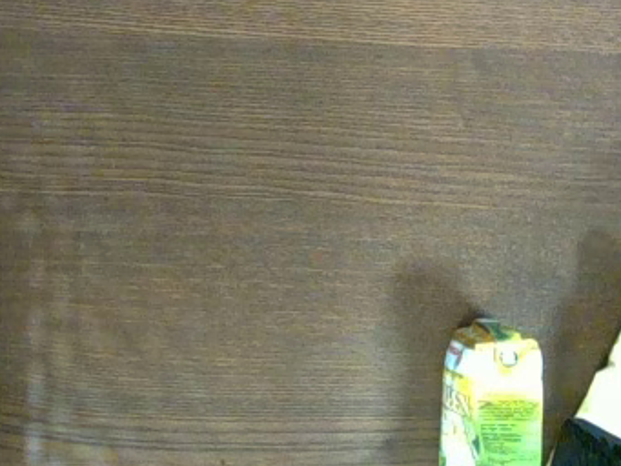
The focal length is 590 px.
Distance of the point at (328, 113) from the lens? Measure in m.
Somewhere near 0.393 m.

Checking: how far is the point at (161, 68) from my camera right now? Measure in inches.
That's 15.2 in.

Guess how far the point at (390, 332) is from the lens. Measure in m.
Roughly 0.389 m.

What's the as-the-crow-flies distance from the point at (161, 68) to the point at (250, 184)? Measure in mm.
97 mm or so.

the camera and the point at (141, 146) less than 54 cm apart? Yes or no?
yes

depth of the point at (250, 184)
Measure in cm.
The camera is 38.7 cm from the point at (250, 184).

